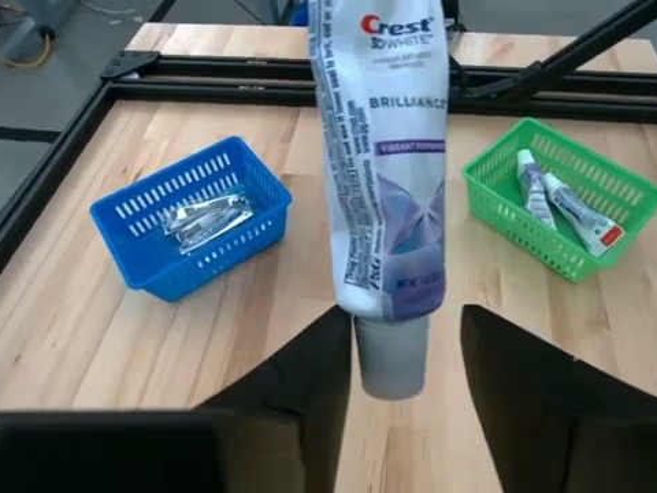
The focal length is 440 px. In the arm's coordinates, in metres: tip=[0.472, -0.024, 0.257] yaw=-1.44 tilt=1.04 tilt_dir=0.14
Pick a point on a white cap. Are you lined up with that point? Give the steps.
White cap: pixel (390, 341)
Where the gripper would land if it went straight down: (410, 327)
Gap right in the image: about -0.005 m
Gap up in the image: about -0.009 m
Image right, in the arm's axes = (cos(yaw), sin(yaw)) = (cos(-1.44), sin(-1.44)) = (0.130, -0.991)
Image up, in the arm's axes = (-sin(yaw), cos(yaw)) = (0.991, 0.130)
Move = gap right * image right + gap up * image up = -0.005 * (0.130, -0.991) + (-0.009) * (0.991, 0.130) = (-0.010, 0.004) m
New position = tip + move = (0.472, -0.024) + (-0.010, 0.004) = (0.462, -0.020) m
Distance to move = sqrt((-0.010)^2 + 0.004^2) = 0.011 m
Lined up (within 0.02 m)? 0.011 < 0.02, so yes
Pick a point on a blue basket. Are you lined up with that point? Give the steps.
Blue basket: pixel (166, 273)
Where the gripper would land if it went straight down: (410, 327)
Gap right in the image: about -0.180 m
Gap up in the image: about 0.161 m
Image right, in the arm's axes = (cos(yaw), sin(yaw)) = (cos(-1.44), sin(-1.44)) = (0.130, -0.991)
Image up, in the arm's axes = (-sin(yaw), cos(yaw)) = (0.991, 0.130)
Move = gap right * image right + gap up * image up = -0.180 * (0.130, -0.991) + 0.161 * (0.991, 0.130) = (0.136, 0.199) m
New position = tip + move = (0.472, -0.024) + (0.136, 0.199) = (0.608, 0.175) m
Distance to move = sqrt(0.136^2 + 0.199^2) = 0.241 m
Lined up (within 0.02 m)? 0.241 >= 0.02, so no
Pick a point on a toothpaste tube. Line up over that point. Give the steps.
Toothpaste tube: pixel (379, 43)
Where the gripper would land if it went straight down: (410, 327)
Gap right in the image: about -0.008 m
Gap up in the image: about 0.027 m
Image right, in the arm's axes = (cos(yaw), sin(yaw)) = (cos(-1.44), sin(-1.44)) = (0.130, -0.991)
Image up, in the arm's axes = (-sin(yaw), cos(yaw)) = (0.991, 0.130)
Move = gap right * image right + gap up * image up = -0.008 * (0.130, -0.991) + 0.027 * (0.991, 0.130) = (0.026, 0.011) m
New position = tip + move = (0.472, -0.024) + (0.026, 0.011) = (0.498, -0.013) m
Distance to move = sqrt(0.026^2 + 0.011^2) = 0.028 m
Lined up already (within 0.02 m)? 0.028 >= 0.02, so no
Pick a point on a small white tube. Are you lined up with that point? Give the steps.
Small white tube: pixel (531, 166)
Where the gripper would land if it went straight down: (410, 327)
Gap right in the image: about 0.154 m
Gap up in the image: about 0.301 m
Image right, in the arm's axes = (cos(yaw), sin(yaw)) = (cos(-1.44), sin(-1.44)) = (0.130, -0.991)
Image up, in the arm's axes = (-sin(yaw), cos(yaw)) = (0.991, 0.130)
Move = gap right * image right + gap up * image up = 0.154 * (0.130, -0.991) + 0.301 * (0.991, 0.130) = (0.318, -0.113) m
New position = tip + move = (0.472, -0.024) + (0.318, -0.113) = (0.790, -0.137) m
Distance to move = sqrt(0.318^2 + (-0.113)^2) = 0.337 m
Lined up (within 0.02 m)? 0.337 >= 0.02, so no
